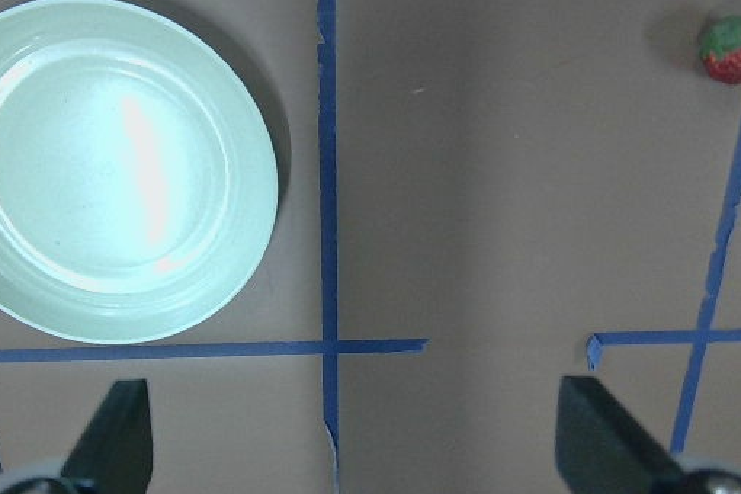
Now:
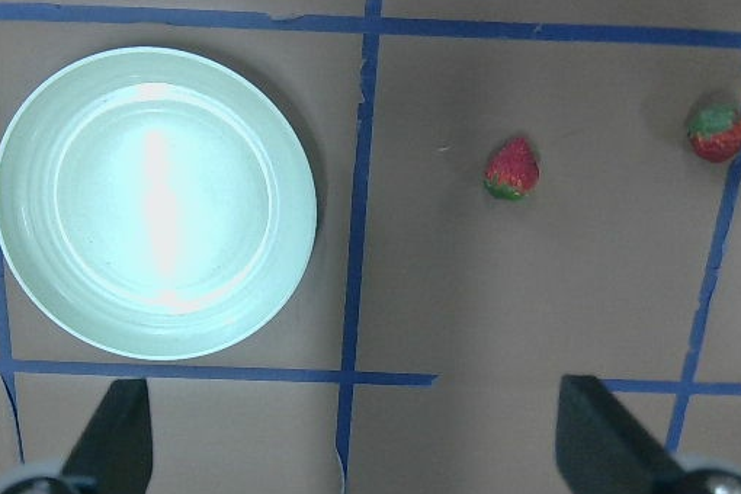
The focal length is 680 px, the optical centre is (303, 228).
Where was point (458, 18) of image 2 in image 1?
out of view
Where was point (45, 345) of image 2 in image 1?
[2, 333]
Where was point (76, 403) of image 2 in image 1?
[43, 391]
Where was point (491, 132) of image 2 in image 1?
[472, 68]
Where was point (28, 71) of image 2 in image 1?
out of view
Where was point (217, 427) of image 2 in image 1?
[195, 407]
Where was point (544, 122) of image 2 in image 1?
[532, 52]
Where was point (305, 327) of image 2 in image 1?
[280, 297]
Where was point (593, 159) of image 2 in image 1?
[590, 90]
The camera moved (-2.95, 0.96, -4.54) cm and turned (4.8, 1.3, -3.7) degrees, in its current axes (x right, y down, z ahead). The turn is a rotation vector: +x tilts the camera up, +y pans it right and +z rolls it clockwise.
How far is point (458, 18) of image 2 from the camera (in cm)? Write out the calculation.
Match in image 1: out of view, so can't triangulate
Depth ≈ 40.4 cm
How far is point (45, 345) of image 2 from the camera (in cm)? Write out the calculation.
Match in image 1: (2, 333)
Lens distortion: small
With the camera's turn undone = (2, 333) rotated by (-4.8, -1.3, 3.7) degrees = (-30, 373)
Disparity in x = -30 − 45 = -75 px
Pixels from centre = -30 − 303 = -333 px
Depth = (focal length × move right − pixels from centre × move ahead) ÷ disparity = (680 × (-2.95) − (-333) × (-4.54)) ÷ (-75) = (-2006 − 1511.82) ÷ (-75) = -3517.82 ÷ (-75) = 46.9 cm
